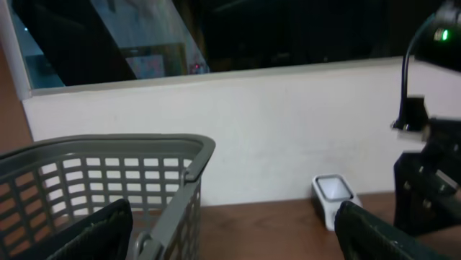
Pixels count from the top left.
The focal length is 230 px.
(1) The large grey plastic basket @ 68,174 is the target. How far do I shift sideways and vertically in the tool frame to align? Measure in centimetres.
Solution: Left 30.2 cm, down 18.8 cm
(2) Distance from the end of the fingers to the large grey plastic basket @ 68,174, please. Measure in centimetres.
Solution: Approx. 45.0 cm
